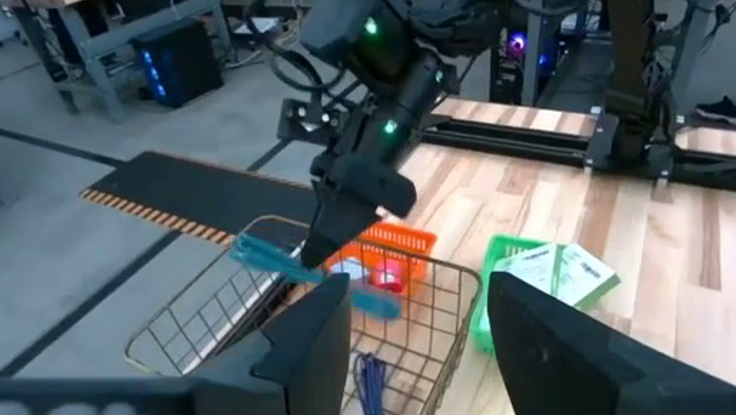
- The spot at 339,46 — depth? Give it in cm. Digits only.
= 33.5
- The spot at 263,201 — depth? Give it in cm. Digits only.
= 219.9
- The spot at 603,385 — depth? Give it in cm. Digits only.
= 5.9
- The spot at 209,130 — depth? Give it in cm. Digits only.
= 288.2
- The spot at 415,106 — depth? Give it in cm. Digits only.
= 38.5
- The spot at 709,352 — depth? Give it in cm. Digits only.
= 47.3
